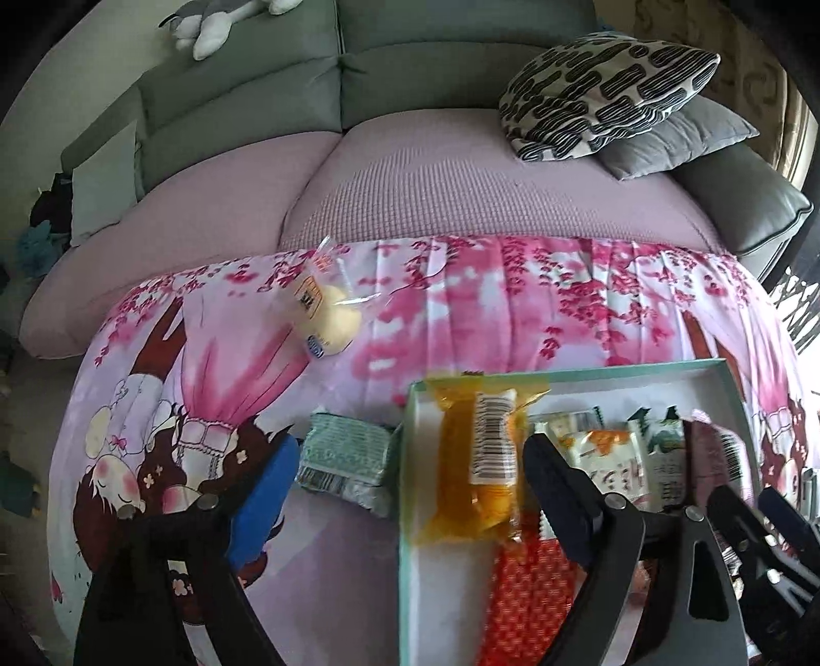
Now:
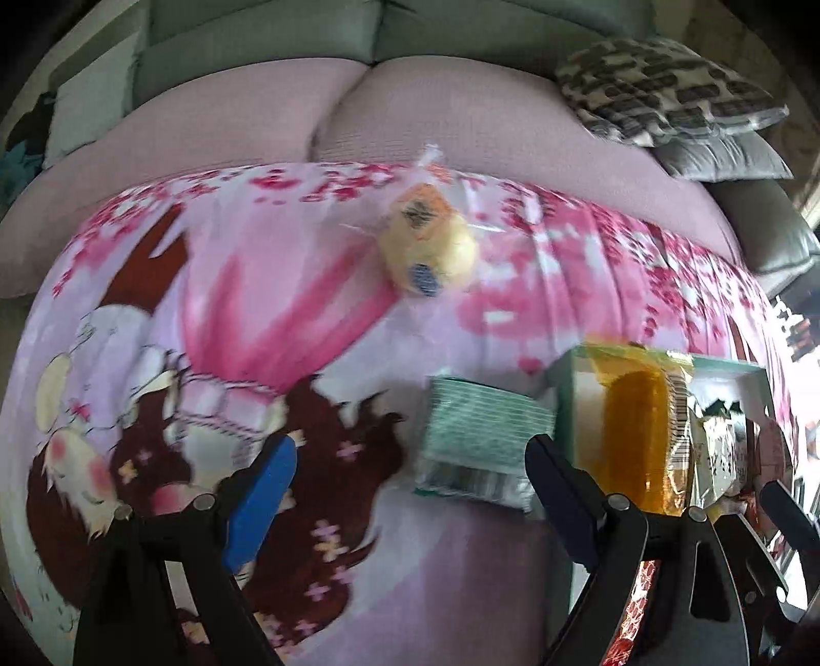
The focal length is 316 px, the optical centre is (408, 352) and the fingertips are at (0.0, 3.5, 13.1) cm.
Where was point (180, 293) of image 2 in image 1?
[181, 364]
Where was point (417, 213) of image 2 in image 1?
[306, 300]
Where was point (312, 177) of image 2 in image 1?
[267, 269]
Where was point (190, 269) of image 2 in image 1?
[186, 347]
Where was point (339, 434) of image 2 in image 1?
[265, 453]
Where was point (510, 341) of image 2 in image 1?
[387, 382]
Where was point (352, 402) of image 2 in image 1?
[274, 432]
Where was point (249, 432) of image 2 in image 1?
[218, 452]
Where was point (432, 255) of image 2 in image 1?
[316, 329]
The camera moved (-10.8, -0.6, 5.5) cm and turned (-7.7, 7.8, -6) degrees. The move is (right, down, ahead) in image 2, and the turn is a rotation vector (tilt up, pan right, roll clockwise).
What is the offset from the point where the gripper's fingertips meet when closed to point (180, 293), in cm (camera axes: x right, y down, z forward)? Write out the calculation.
Same point in image 1: (181, 364)
Lens distortion: too large to triangulate
Estimated depth ≈ 16.6 cm
Right of the camera ≈ -15.1 cm
Down from the camera ≈ -3.9 cm
Offset = (right, down, depth) - fingertips = (-15.1, -3.9, 16.6) - (0.0, 3.5, 13.1) = (-15.1, -7.4, 3.5) cm
Would the fingertips close on that exact spot? no
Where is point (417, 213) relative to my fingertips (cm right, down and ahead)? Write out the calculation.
Same point in image 1: (306, 300)
Lens distortion: small
Without the rotation = (306, 300) rotated by (7.7, -7.8, 6) degrees = (260, 237)
Parallax in x = 260 - 417 = -157 px
Pixels from centre = 260 - 408 = -148 px
Depth = (focal length * move right - pixels from centre * move ahead) / parallax = (316 * (-10.8) - (-148) * 5.5) / (-157) = (-3412.8 - (-814)) / (-157) = -2598.8 / (-157) = 16.6 cm
Right of the camera ≈ 0.5 cm
Down from the camera ≈ -7.8 cm
Offset = (right, down, depth) - fingertips = (0.5, -7.8, 16.6) - (0.0, 3.5, 13.1) = (0.5, -11.3, 3.5) cm
Would the fingertips close on that exact spot? no
